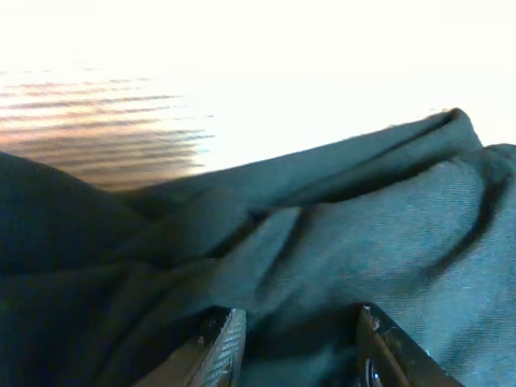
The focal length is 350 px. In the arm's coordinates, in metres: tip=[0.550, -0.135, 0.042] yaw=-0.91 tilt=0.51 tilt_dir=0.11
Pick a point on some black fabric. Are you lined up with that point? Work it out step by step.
Black fabric: pixel (406, 219)
Where the gripper would land: (289, 302)
Gap right in the image ≈ 0.043 m
Gap up in the image ≈ 0.025 m
Image right, in the arm's axes = (cos(yaw), sin(yaw)) = (cos(-0.91), sin(-0.91)) = (0.614, -0.790)
Image up, in the arm's axes = (-sin(yaw), cos(yaw)) = (0.790, 0.614)
Move = gap right · image right + gap up · image up = 0.043 · (0.614, -0.790) + 0.025 · (0.790, 0.614) = (0.046, -0.019) m
Target = tip + move = (0.550, -0.135) + (0.046, -0.019) = (0.596, -0.154) m
Distance to move = √(0.046² + (-0.019)²) = 0.050 m
Lined up (within 0.02 m)? 0.050 ≥ 0.02, so no
